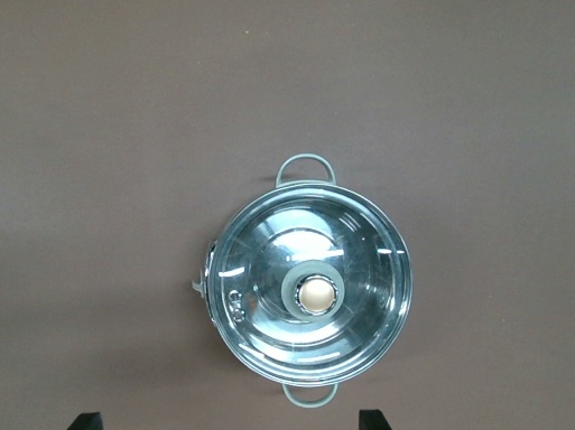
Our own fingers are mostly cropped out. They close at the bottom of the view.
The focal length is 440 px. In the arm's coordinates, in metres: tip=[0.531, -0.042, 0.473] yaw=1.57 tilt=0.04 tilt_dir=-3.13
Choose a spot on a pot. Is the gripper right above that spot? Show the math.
Pot: pixel (304, 286)
Where the gripper would land: (250, 280)
Error right in the image ≈ 0.061 m
Error up in the image ≈ 0.009 m
Image right, in the arm's axes = (cos(yaw), sin(yaw)) = (cos(1.57), sin(1.57)) = (0.001, 1.000)
Image up, in the arm's axes = (-sin(yaw), cos(yaw)) = (-1.000, 0.001)
Move = error right · image right + error up · image up = 0.061 · (0.001, 1.000) + 0.009 · (-1.000, 0.001) = (-0.009, 0.061) m
Goal = tip + move = (0.531, -0.042) + (-0.009, 0.061) = (0.522, 0.019) m
Distance to move = √((-0.009)² + 0.061²) = 0.062 m
Lined up (within 0.02 m)? 0.062 ≥ 0.02, so no
